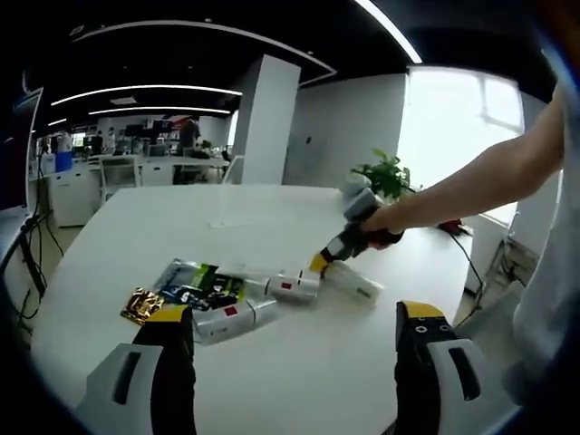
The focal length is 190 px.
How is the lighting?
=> The room is lit by linear ceiling lights and a bright, overexposed window.
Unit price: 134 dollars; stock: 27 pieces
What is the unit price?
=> 134 dollars
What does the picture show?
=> A wide-angle view of a white table in an office, with packets and cylindrical containers on it, gripper parts in the foreground and a person's arm reaching in with a handheld device.
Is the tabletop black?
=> No, it's white.
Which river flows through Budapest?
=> The Danube flows through Budapest.
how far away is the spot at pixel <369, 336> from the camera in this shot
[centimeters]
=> 23.9 cm.
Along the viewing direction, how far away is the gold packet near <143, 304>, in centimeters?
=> 20.1 cm.
